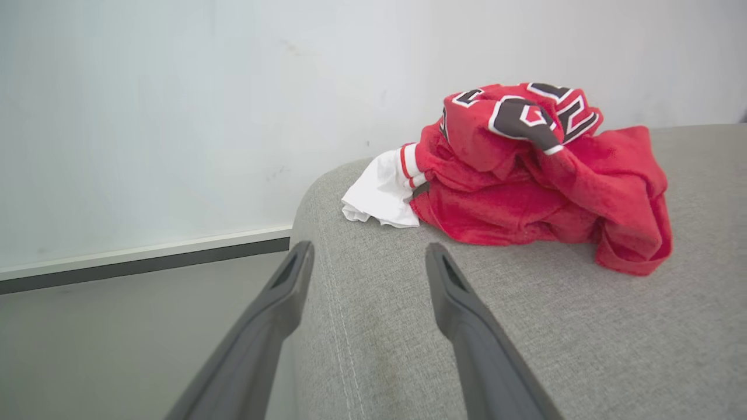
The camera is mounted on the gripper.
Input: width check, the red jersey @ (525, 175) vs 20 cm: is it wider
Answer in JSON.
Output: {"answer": false}
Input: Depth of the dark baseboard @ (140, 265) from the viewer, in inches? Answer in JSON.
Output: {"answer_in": 24.0}
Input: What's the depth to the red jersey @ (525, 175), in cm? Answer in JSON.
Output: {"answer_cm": 17.5}
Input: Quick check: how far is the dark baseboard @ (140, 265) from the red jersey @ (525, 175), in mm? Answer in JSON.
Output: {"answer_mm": 747}
